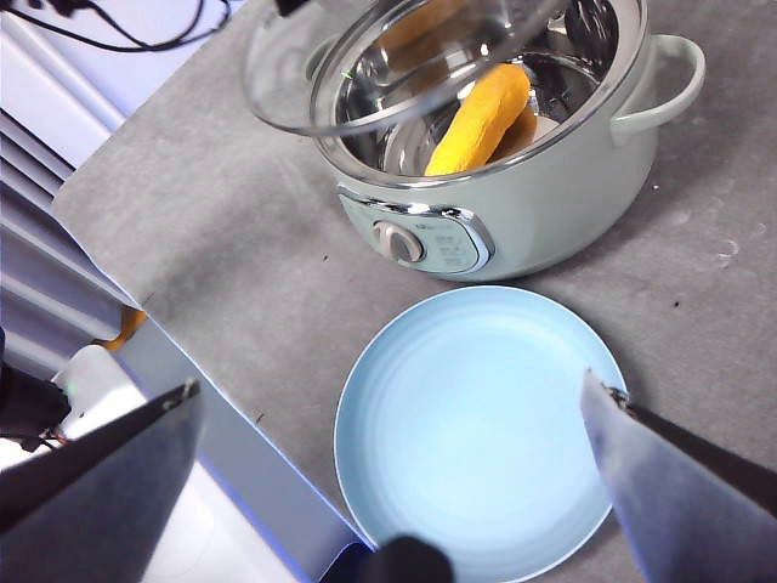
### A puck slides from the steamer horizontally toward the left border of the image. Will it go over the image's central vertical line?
Yes.

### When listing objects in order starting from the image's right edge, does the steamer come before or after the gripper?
Before.

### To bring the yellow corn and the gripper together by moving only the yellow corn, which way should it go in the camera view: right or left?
Left.

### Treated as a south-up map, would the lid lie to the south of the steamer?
Yes.

